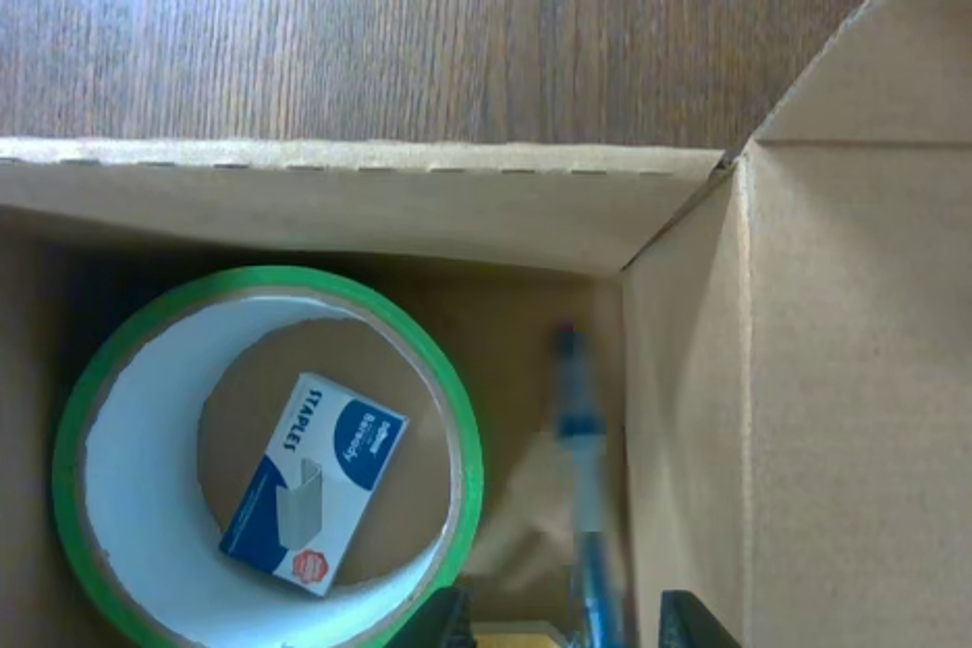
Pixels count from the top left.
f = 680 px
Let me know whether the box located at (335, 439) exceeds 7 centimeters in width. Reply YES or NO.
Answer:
NO.
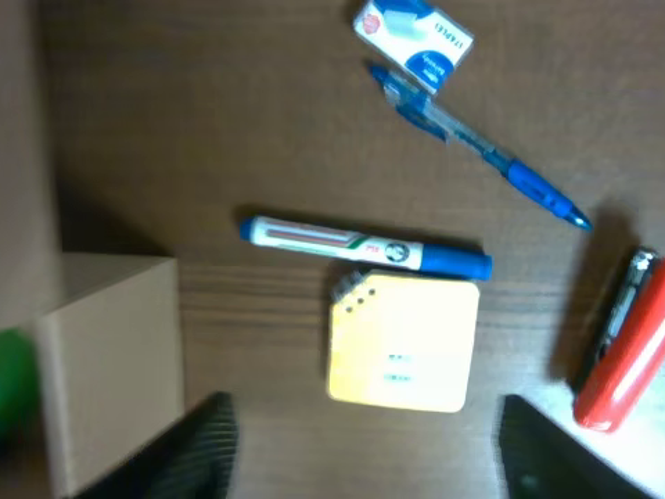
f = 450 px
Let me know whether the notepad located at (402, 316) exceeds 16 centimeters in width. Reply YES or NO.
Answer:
NO.
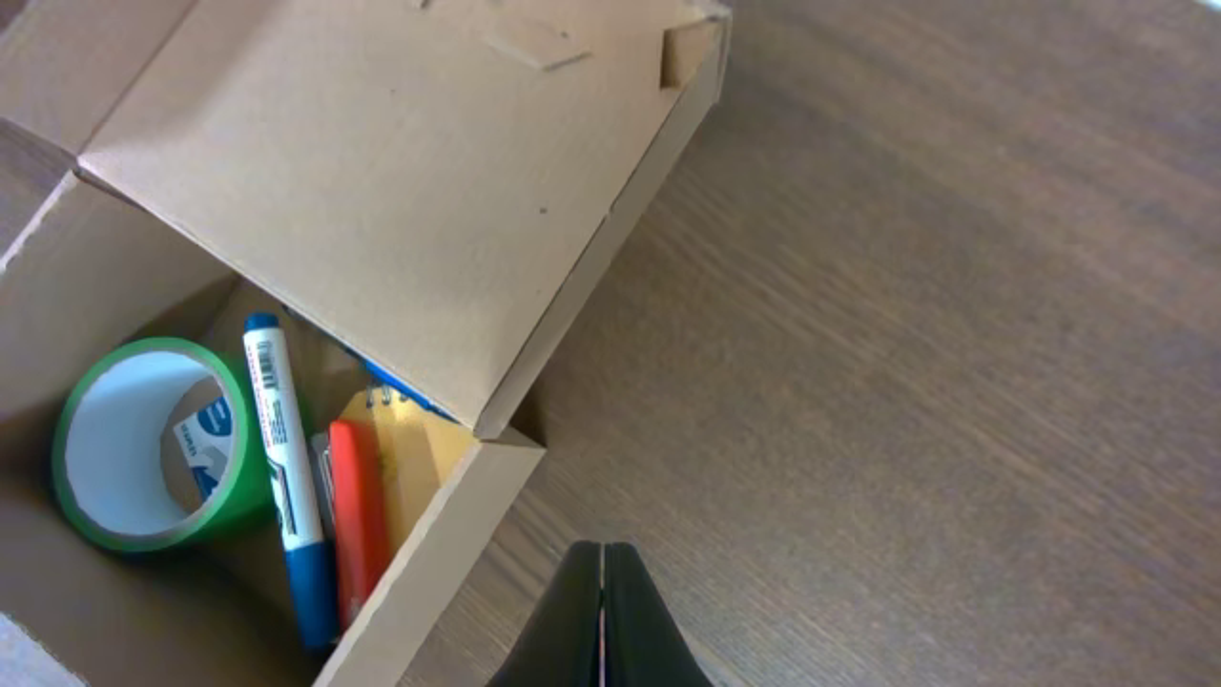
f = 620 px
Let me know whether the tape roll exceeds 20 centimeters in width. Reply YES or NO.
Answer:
NO.
